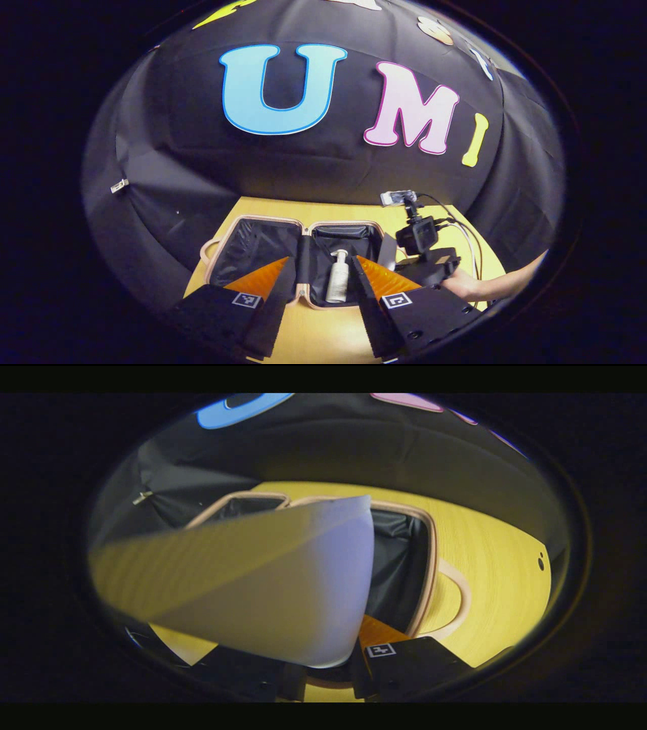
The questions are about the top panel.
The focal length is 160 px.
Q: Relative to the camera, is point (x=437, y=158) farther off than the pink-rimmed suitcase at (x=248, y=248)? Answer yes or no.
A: Yes
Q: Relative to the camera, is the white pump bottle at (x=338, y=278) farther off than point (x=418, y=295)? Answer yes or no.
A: Yes
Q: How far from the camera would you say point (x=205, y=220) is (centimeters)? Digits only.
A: 58.4
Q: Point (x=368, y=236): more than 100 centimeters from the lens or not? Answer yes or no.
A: No
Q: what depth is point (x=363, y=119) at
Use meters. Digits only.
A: 0.409
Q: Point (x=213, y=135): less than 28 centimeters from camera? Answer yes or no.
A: No
